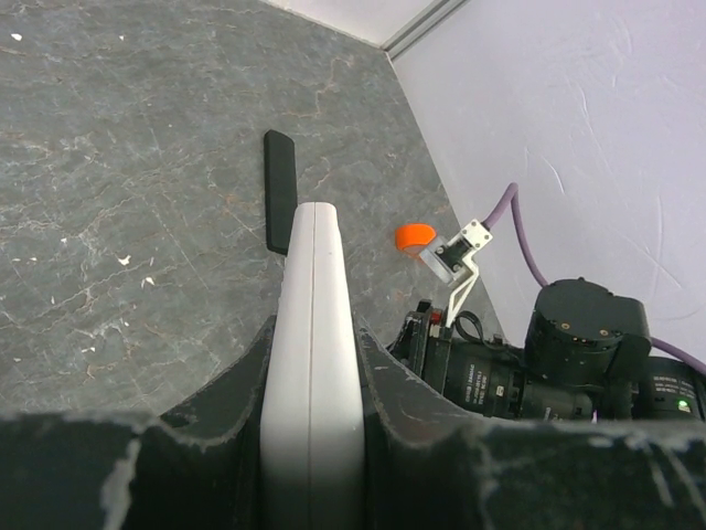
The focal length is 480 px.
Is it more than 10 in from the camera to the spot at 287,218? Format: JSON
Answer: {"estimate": true}
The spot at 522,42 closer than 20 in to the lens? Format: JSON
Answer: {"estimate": false}
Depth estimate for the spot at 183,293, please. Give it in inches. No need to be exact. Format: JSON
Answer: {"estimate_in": 16}
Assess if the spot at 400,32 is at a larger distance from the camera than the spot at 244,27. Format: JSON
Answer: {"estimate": true}
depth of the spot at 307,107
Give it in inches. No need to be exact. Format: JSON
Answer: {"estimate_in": 25}
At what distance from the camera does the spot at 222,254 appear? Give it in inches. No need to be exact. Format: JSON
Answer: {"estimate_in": 17}
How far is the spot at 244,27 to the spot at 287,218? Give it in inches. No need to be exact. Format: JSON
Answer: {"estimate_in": 11}
